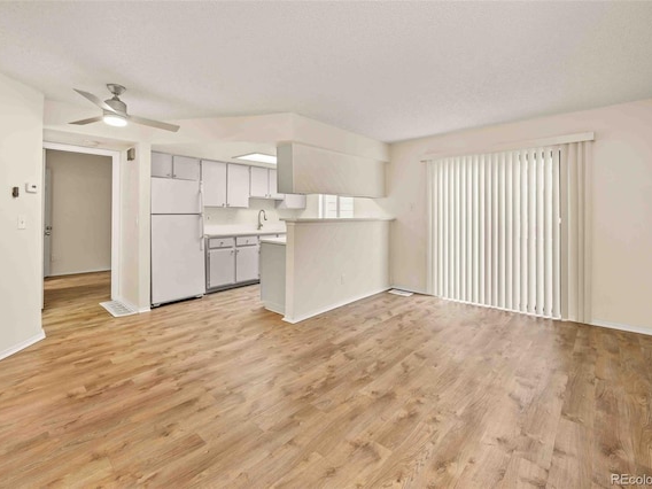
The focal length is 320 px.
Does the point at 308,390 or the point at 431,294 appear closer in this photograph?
the point at 308,390

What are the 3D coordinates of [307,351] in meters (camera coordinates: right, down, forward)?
(-0.18, 1.02, 3.05)

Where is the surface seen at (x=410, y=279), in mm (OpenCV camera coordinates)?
(1409, 592, 5461)

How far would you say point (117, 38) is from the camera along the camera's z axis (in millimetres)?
2198

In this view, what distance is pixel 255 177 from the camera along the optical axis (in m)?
6.21

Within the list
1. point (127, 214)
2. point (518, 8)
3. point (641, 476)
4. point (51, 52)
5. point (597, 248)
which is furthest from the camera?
point (127, 214)

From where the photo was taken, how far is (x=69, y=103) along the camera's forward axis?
11.3 feet

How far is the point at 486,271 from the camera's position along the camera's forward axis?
4.59 meters

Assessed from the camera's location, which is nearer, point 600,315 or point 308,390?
point 308,390

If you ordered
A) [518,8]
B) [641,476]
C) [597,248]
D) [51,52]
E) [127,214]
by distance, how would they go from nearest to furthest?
[641,476] < [518,8] < [51,52] < [597,248] < [127,214]

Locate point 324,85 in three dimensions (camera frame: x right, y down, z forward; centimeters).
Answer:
(-2, -149, 303)

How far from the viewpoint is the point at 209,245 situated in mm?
5205

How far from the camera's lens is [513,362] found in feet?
9.40

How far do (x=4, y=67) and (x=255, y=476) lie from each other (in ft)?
12.0

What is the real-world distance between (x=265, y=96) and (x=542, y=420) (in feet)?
11.5

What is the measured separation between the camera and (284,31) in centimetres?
214

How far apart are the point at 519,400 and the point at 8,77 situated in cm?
491

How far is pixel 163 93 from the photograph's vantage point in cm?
316

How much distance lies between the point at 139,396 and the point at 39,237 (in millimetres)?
2235

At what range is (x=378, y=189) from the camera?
215 inches

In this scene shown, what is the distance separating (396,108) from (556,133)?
6.57 ft

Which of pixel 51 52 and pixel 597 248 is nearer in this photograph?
pixel 51 52

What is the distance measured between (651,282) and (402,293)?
287cm
